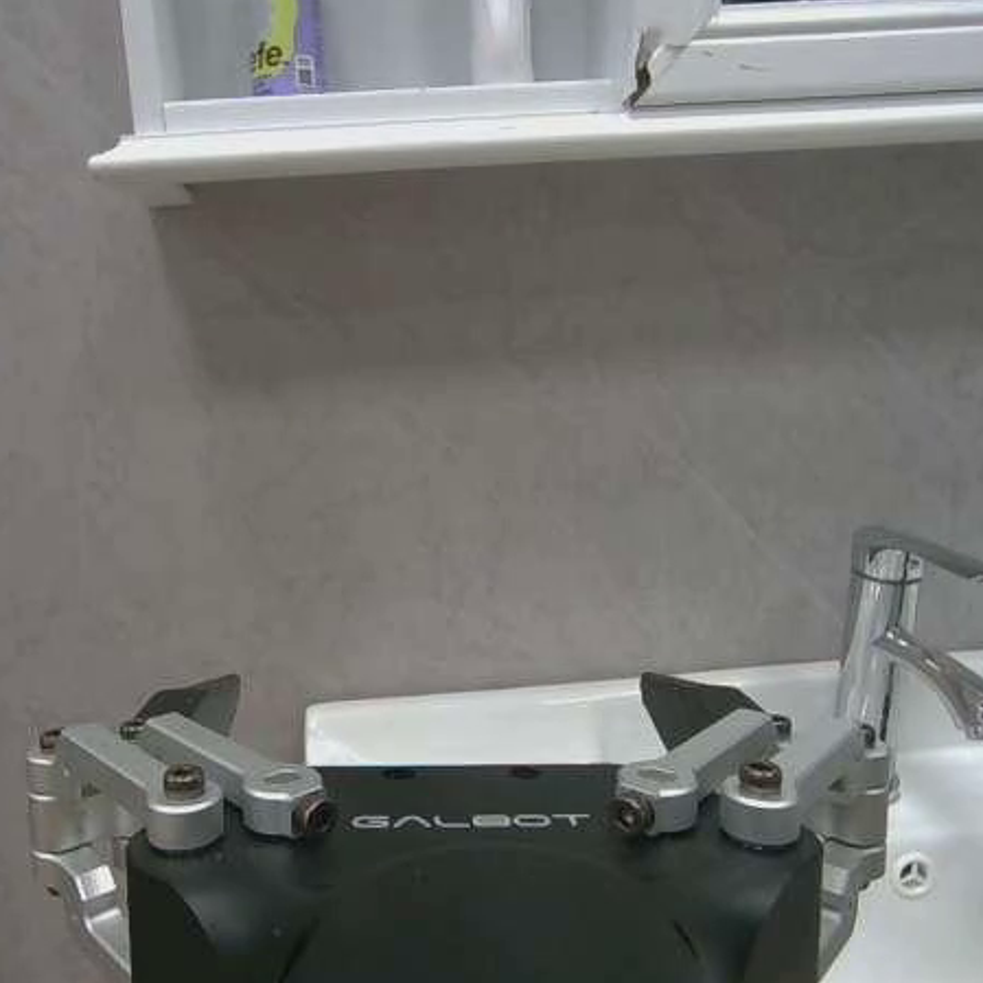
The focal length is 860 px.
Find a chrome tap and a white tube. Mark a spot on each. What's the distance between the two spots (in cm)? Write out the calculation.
Chrome tap: at (887, 559), depth: about 55.4 cm
White tube: at (493, 16), depth: about 49.5 cm
Gap in the image plane: about 41.3 cm
Depth gap = 55.4 - 49.5 = 5.9 cm
Distance = sqrt(gap in the image plane^2 + depth gap^2) = sqrt(41.3^2 + 5.9^2) = 41.7 cm
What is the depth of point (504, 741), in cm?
62.7
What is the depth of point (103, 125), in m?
0.568
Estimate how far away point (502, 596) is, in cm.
64.3
